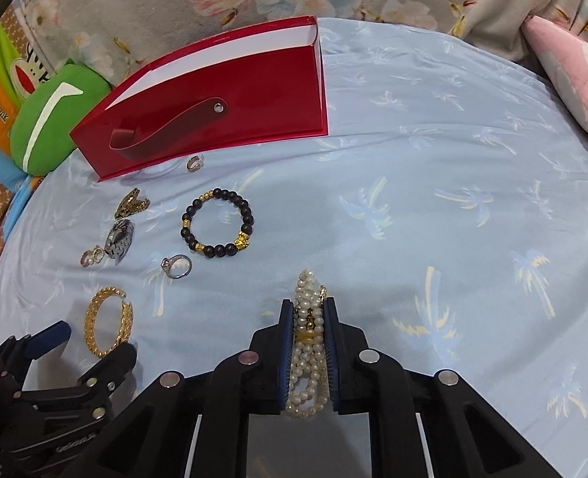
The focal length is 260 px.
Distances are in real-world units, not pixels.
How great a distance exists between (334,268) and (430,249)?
0.062 meters

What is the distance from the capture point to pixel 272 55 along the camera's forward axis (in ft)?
0.565

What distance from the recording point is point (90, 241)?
8.67 inches

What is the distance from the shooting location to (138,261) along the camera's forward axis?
0.187 metres

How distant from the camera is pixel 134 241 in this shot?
0.201 m

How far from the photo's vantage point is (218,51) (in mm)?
352

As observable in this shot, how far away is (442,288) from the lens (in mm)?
130

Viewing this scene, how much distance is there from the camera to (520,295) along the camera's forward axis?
0.369 feet

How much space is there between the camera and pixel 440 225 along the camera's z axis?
154mm

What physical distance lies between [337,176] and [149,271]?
0.164 metres

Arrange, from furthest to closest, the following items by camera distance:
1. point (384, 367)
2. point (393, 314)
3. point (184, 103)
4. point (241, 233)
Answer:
point (184, 103)
point (241, 233)
point (393, 314)
point (384, 367)

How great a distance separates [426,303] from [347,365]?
8.3 cm

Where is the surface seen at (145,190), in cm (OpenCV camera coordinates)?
(-16.0, -5.3, 24.2)

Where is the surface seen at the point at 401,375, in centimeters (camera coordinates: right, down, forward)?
(2.9, 3.8, 5.9)

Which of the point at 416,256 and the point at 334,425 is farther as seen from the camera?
the point at 416,256

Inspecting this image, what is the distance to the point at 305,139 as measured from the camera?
231 millimetres

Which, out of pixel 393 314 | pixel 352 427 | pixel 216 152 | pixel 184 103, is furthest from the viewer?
pixel 216 152

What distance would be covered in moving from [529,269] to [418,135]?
0.516ft

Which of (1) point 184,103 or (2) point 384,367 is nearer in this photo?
(2) point 384,367

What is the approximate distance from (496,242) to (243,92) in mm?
238

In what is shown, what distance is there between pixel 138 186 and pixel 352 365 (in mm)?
283

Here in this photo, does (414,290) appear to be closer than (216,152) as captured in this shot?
Yes

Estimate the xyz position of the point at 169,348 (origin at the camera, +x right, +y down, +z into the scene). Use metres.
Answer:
(-0.080, 0.068, 0.139)
